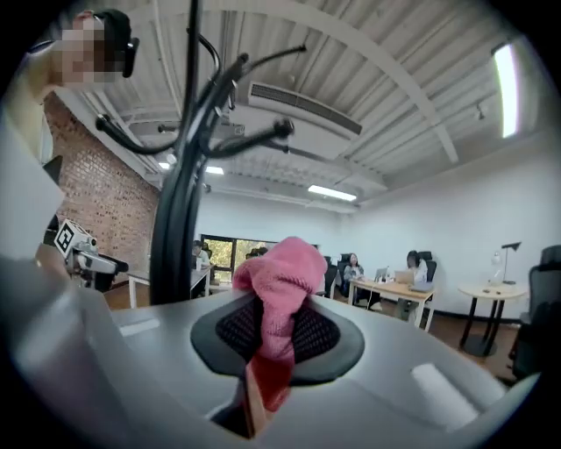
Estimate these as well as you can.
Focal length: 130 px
**Who is nearer to the camera, the point at <372, 179> or the point at <337, 121>?**
The point at <337, 121> is nearer the lens.

**Depth-wise, how much farther is the point at <266, 122> than the point at <296, 109>?**
Close to 0.7 feet.

**Let me check the distance from the point at <348, 203> to the point at <296, 109>.**
It comes to 10.5 feet.

**How far back from the lens is the point at <393, 282>?**
Maybe 4.8 feet.

**What is the depth value of the point at <386, 299>?**
Close to 8.2 feet.

